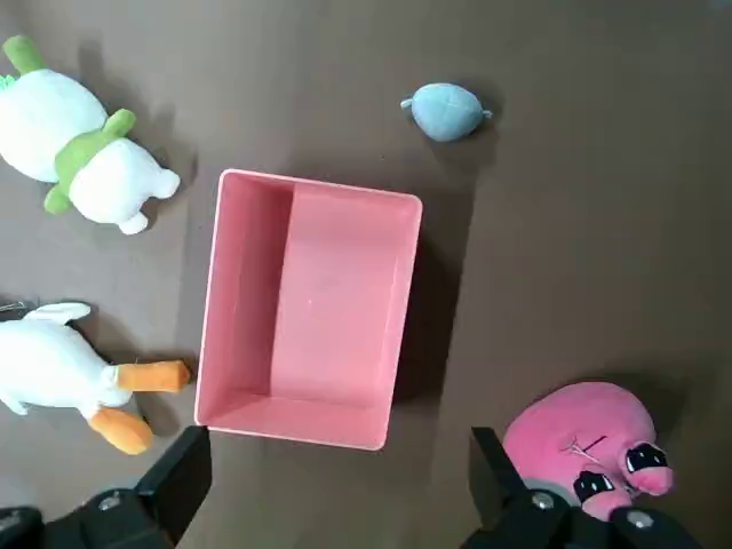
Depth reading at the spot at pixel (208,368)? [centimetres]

55.2 centimetres.

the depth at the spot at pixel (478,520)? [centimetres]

67.0 centimetres.

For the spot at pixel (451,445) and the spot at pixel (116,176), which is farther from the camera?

The spot at pixel (451,445).

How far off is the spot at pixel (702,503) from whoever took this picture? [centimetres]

67.2 centimetres.

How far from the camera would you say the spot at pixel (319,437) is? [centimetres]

55.2 centimetres.

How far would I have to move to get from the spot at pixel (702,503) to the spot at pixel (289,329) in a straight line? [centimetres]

67.9 centimetres.

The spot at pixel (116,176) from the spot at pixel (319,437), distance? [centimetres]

40.1 centimetres.

